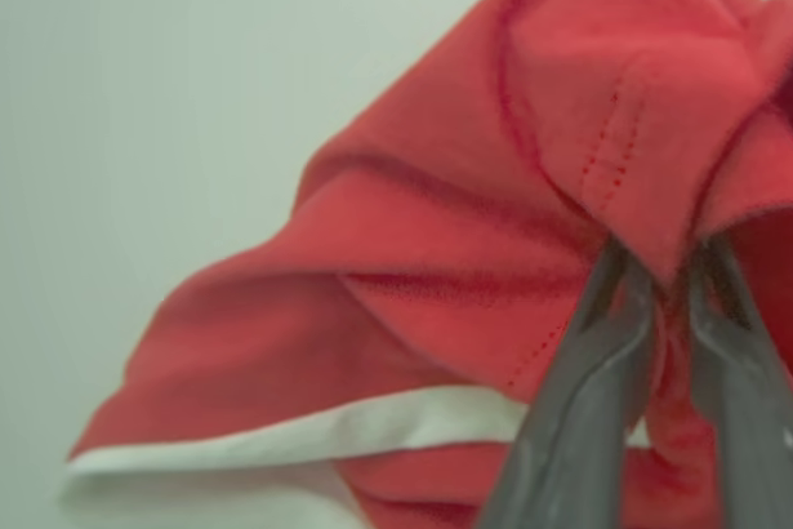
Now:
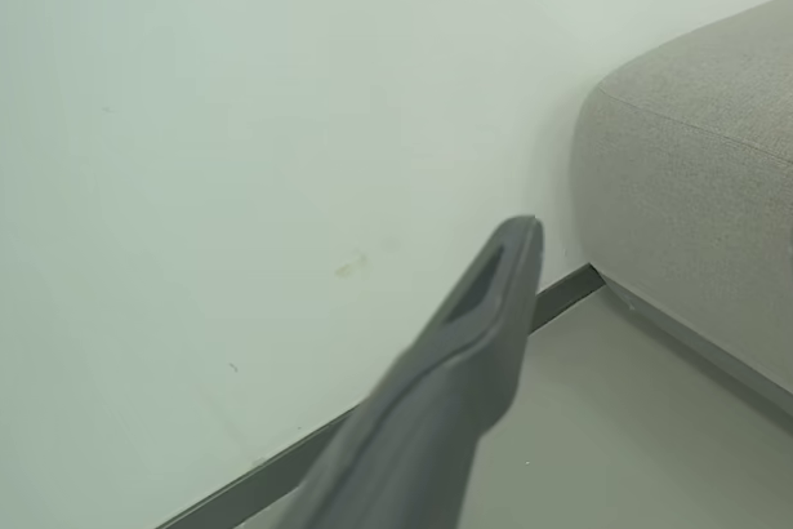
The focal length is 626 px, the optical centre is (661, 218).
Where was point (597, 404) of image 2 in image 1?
out of view
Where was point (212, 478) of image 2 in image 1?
out of view
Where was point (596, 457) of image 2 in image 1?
out of view
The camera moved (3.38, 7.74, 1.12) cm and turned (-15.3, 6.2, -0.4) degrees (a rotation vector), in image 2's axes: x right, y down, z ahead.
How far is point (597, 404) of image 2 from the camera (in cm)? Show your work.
Match in image 1: out of view, so can't triangulate
Depth by eye ≈ 73.5 cm
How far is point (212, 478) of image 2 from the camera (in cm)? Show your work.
Match in image 1: out of view, so can't triangulate
Depth by eye ≈ 61.9 cm
